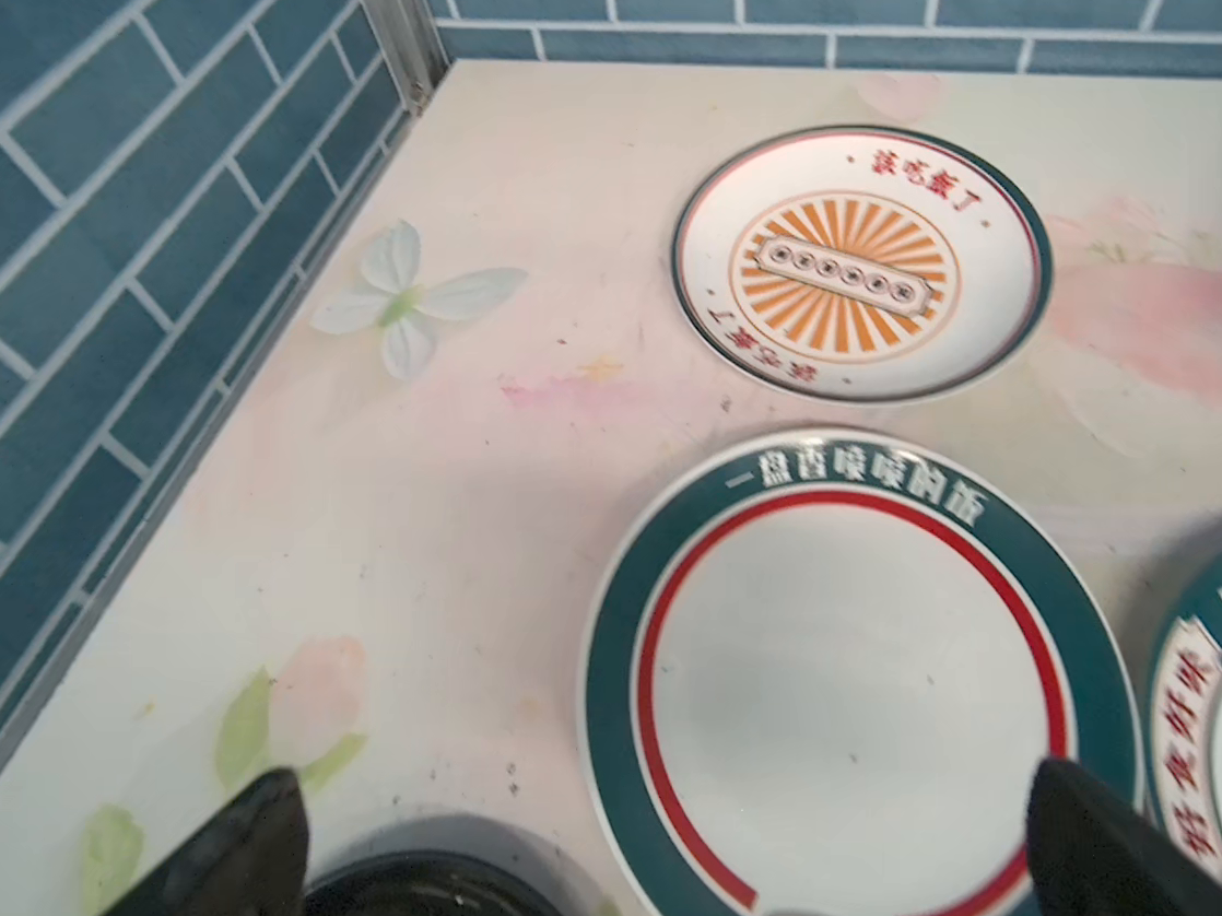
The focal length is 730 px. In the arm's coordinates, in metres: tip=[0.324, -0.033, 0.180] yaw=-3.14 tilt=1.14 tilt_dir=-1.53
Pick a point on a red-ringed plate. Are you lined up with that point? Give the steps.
Red-ringed plate: pixel (845, 699)
Spot straight below the gripper: (700, 911)
Offset right in the image ≈ 0.054 m
Offset up in the image ≈ 0.059 m
Image right, in the arm's axes = (cos(yaw), sin(yaw)) = (cos(-3.14), sin(-3.14)) = (-1.000, -0.002)
Image up, in the arm's axes = (-sin(yaw), cos(yaw)) = (0.002, -1.000)
Move = offset right · image right + offset up · image up = 0.054 · (-1.000, -0.002) + 0.059 · (0.002, -1.000) = (-0.054, -0.059) m
Target = tip + move = (0.324, -0.033) + (-0.054, -0.059) = (0.270, -0.092) m
Distance to move = √((-0.054)² + (-0.059)²) = 0.080 m
Lined up (within 0.02 m)? 0.080 ≥ 0.02, so no
